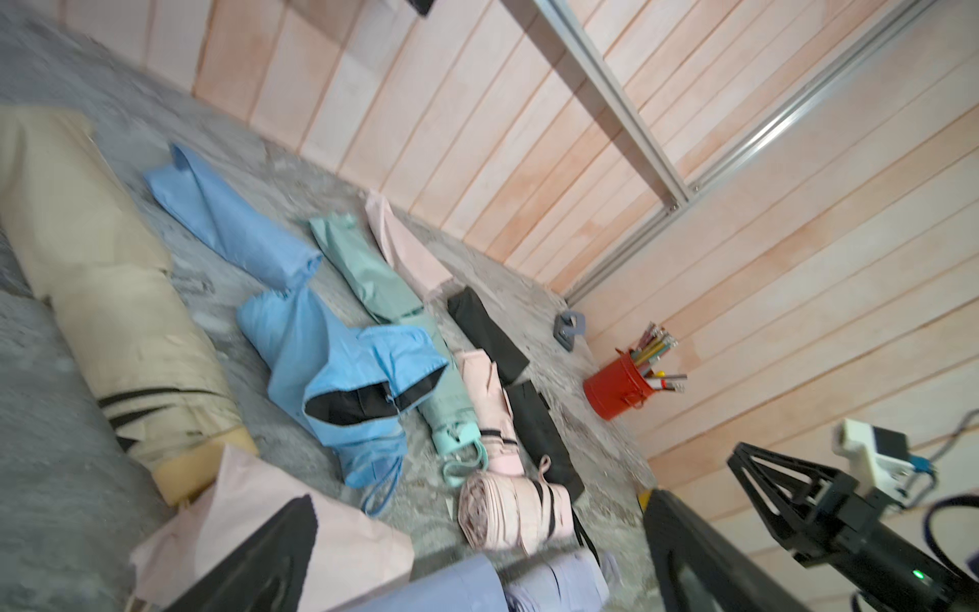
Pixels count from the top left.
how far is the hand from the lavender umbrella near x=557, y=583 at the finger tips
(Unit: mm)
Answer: Something like 304 millimeters.
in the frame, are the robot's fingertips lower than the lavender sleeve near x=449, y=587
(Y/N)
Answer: N.
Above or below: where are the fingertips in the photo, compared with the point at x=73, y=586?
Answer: In the photo, the fingertips are above the point at x=73, y=586.
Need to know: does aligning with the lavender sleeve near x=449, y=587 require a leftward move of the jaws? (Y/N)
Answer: Y
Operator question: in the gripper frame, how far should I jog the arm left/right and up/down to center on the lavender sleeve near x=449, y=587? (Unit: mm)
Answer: It's 24 millimeters to the left and 210 millimeters down in the gripper's frame.
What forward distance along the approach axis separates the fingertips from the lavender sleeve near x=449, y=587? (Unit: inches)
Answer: The lavender sleeve near x=449, y=587: 3.4 inches.
